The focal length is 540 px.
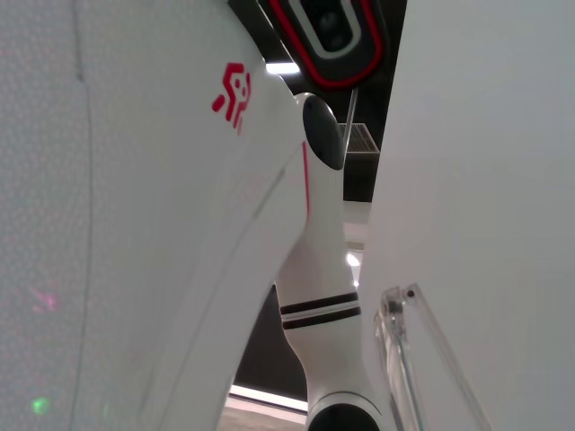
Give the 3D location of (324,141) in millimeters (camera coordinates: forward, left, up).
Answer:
(367, -21, 51)

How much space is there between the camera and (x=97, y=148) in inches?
6.41

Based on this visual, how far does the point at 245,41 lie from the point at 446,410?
579 mm

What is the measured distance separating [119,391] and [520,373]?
55.9cm

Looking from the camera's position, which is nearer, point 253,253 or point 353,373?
point 253,253

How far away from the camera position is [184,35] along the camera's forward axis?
0.596 feet

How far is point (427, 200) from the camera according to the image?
0.695 m

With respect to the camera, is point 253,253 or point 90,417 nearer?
point 90,417

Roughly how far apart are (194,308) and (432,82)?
1.848ft

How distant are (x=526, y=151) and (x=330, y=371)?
397 millimetres

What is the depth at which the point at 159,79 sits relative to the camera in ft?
0.578

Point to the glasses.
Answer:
[404,355]

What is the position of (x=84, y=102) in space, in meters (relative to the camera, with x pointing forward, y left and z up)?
(0.156, 0.060, 0.033)

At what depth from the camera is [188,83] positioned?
18.7cm

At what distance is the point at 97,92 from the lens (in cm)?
15.9

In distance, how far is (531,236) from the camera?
645mm

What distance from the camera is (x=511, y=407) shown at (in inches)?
24.87

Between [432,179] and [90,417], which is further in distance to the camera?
[432,179]
